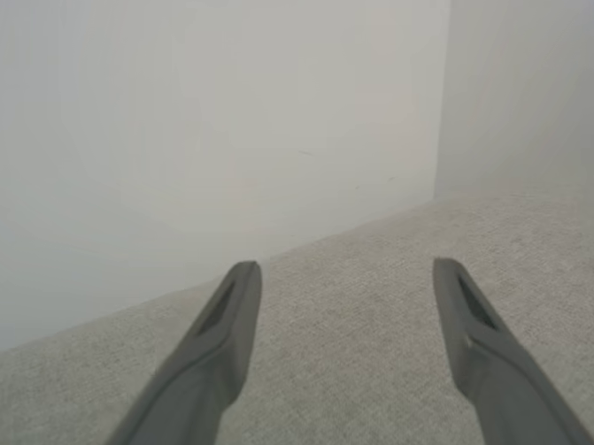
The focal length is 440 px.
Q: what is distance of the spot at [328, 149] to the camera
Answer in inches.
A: 21.2 in
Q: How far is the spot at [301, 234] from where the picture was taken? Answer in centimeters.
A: 55.3 cm
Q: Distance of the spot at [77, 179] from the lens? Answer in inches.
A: 15.6 in
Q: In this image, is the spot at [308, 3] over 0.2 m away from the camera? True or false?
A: true
